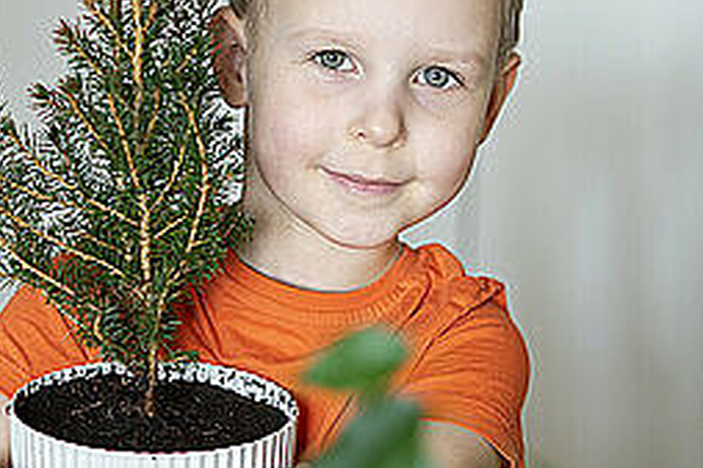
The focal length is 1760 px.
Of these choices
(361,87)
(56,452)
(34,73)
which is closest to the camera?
(56,452)

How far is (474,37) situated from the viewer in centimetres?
97

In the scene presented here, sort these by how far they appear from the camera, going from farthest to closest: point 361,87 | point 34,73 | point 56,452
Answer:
1. point 34,73
2. point 361,87
3. point 56,452

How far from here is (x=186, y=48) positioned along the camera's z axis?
0.76 meters

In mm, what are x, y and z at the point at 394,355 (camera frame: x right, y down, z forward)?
(8, 23, 338)

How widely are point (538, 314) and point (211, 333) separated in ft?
4.01

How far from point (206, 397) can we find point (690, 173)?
1.42 meters

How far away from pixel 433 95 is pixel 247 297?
6.4 inches

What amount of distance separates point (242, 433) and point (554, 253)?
1.42m

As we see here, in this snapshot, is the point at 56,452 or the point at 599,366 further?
the point at 599,366

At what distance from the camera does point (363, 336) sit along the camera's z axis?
345 mm

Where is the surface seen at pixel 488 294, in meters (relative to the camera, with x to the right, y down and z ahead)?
(0.08, 0.03, 1.04)

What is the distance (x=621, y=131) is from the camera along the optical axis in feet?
7.01

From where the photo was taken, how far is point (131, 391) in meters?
0.81

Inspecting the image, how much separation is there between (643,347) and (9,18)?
868 mm

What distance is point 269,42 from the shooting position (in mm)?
973

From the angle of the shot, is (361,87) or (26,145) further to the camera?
(361,87)

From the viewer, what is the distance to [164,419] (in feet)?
2.58

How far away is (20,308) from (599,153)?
1258 mm

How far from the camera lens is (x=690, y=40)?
2.11 meters

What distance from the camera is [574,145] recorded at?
2129 millimetres

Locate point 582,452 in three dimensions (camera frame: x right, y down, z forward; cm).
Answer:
(28, 27, 223)

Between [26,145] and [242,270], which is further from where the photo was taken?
[242,270]
